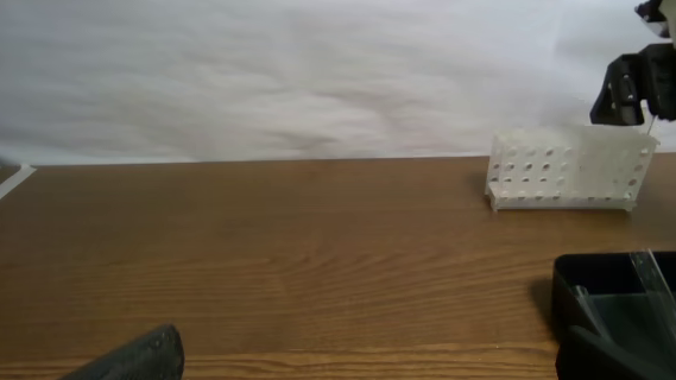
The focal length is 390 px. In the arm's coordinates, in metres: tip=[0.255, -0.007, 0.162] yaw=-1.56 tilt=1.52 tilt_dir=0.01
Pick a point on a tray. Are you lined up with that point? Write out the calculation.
Tray: at (661, 289)
Going straight down, the gripper lands: below the picture
Gap right in the picture ≈ 0.254 m
Gap up in the picture ≈ 0.203 m
Picture right, in the arm's axes = (cos(yaw), sin(yaw)) = (cos(-1.56), sin(-1.56)) = (0.011, -1.000)
Picture up, in the arm's axes = (-sin(yaw), cos(yaw)) = (1.000, 0.011)
Move = gap right * picture right + gap up * picture up = 0.254 * (0.011, -1.000) + 0.203 * (1.000, 0.011) = (0.206, -0.252) m
New position = tip + move = (0.255, -0.007) + (0.206, -0.252) = (0.461, -0.259) m
Distance to move = sqrt(0.206^2 + (-0.252)^2) = 0.325 m
Lined up (within 0.02 m)? 0.325 >= 0.02, so no
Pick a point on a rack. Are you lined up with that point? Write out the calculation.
Rack: at (570, 172)
Going straight down, the gripper lands: below the picture
Gap right in the picture ≈ 0.231 m
Gap up in the picture ≈ 0.365 m
Picture right, in the arm's axes = (cos(yaw), sin(yaw)) = (cos(-1.56), sin(-1.56)) = (0.011, -1.000)
Picture up, in the arm's axes = (-sin(yaw), cos(yaw)) = (1.000, 0.011)
Move = gap right * picture right + gap up * picture up = 0.231 * (0.011, -1.000) + 0.365 * (1.000, 0.011) = (0.368, -0.227) m
New position = tip + move = (0.255, -0.007) + (0.368, -0.227) = (0.623, -0.234) m
Distance to move = sqrt(0.368^2 + (-0.227)^2) = 0.432 m
Lined up (within 0.02 m)? 0.432 >= 0.02, so no
